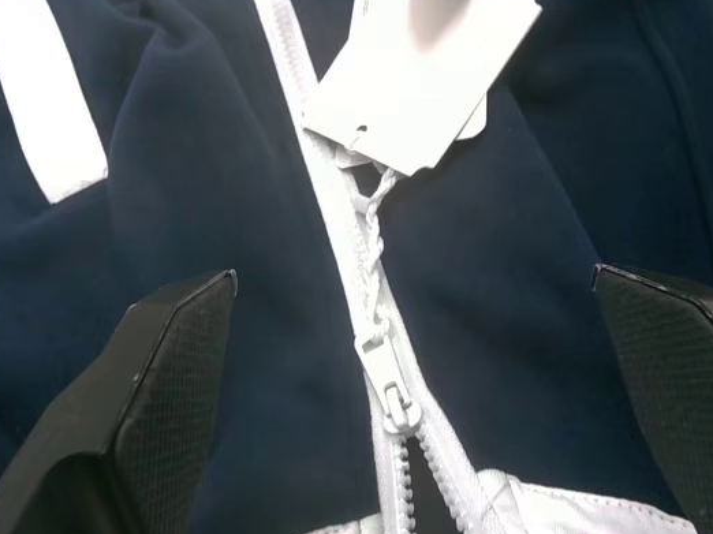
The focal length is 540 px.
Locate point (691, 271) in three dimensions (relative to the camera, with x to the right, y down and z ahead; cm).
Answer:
(9.1, 0.1, 14.6)

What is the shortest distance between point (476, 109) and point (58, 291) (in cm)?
13.4

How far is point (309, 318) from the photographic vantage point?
5.74 inches

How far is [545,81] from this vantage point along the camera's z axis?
17.2cm

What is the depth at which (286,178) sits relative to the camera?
6.55 inches

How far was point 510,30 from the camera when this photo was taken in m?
0.165

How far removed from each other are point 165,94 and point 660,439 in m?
0.159

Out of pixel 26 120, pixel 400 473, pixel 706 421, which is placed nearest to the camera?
pixel 706 421

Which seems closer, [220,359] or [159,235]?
[220,359]

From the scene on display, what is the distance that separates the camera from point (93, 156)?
0.570ft

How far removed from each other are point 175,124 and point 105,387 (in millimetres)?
122

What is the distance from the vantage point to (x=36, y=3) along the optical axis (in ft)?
0.643

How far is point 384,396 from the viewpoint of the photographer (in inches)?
5.21

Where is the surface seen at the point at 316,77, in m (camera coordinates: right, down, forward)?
(-0.014, -0.067, 0.188)

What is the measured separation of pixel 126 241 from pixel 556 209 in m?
0.123

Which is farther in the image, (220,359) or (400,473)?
(400,473)

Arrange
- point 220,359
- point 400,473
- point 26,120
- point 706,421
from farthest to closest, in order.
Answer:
point 26,120, point 400,473, point 220,359, point 706,421

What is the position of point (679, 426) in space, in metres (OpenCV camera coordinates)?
(0.046, 0.023, 0.077)

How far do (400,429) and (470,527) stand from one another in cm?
2.6

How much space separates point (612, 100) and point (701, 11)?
42mm

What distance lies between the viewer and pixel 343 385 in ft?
0.454

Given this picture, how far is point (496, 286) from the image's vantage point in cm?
14.4

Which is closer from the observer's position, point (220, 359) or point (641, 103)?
point (220, 359)
